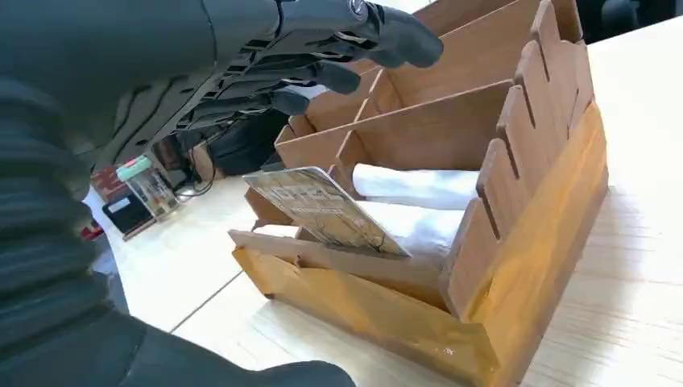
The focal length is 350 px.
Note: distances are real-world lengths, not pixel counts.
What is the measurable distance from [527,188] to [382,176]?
7.7 centimetres

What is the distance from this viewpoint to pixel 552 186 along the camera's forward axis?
152mm

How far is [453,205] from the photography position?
159 millimetres

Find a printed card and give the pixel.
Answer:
(325,210)

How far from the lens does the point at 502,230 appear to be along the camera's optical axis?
126 mm

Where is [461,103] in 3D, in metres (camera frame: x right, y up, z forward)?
(0.051, 0.044, 0.157)

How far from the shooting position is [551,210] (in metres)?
0.151

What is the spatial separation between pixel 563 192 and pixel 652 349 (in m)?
0.068

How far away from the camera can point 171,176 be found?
122.1 cm

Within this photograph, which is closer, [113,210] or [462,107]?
[462,107]

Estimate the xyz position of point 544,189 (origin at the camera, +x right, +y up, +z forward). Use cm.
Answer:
(8.3, 0.5, 14.7)

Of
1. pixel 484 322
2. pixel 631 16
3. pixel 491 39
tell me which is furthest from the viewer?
pixel 631 16

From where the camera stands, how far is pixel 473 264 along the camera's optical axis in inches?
4.55

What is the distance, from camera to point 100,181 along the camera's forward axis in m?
1.176

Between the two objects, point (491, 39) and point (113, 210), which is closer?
point (491, 39)

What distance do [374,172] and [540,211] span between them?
0.282 ft

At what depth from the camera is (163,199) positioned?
95.4 centimetres

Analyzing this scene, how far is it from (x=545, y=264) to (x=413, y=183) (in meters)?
0.069
